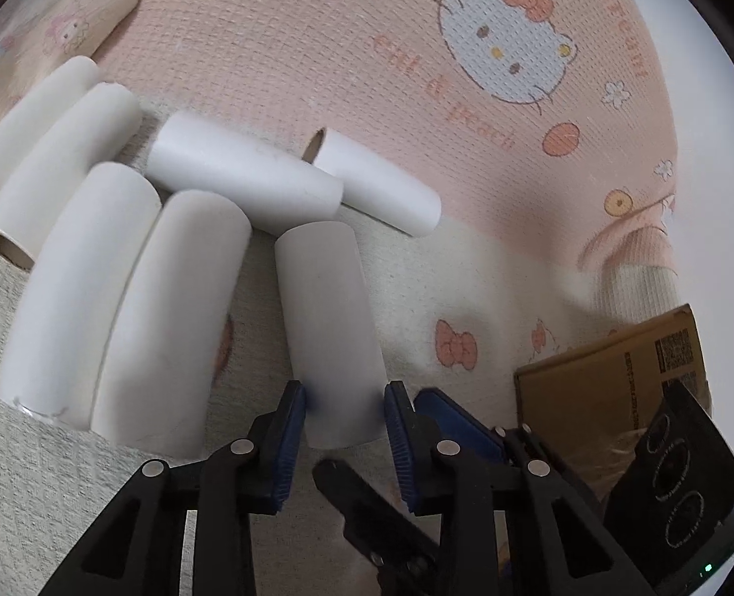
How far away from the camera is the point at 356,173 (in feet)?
0.55

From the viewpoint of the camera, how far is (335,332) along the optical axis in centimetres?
12.4

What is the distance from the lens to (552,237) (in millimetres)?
410

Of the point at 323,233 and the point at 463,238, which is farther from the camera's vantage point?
the point at 463,238

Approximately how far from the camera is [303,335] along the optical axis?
0.411 feet

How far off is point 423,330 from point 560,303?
1.112 ft

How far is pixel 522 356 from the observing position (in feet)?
0.94

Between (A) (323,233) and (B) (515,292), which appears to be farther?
(B) (515,292)

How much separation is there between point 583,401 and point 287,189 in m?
0.26

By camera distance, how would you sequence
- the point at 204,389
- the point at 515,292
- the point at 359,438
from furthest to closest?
1. the point at 515,292
2. the point at 359,438
3. the point at 204,389

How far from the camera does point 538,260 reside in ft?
1.32

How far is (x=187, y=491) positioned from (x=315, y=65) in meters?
0.27

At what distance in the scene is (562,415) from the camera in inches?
8.28

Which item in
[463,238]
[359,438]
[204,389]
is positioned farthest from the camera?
[463,238]

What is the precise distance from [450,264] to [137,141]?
0.811 feet

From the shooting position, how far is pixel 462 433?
14.2 cm

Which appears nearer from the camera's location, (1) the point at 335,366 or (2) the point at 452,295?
(1) the point at 335,366

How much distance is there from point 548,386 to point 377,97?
29.3 cm

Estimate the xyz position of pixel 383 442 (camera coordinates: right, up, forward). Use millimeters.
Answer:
(10, -80, 155)

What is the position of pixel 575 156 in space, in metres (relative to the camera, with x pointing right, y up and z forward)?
(0.291, 0.198, 0.317)

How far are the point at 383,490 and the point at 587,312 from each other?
0.48m

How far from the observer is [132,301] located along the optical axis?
7.7cm

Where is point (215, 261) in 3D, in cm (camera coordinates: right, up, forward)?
(-5.4, 1.4, 10.0)
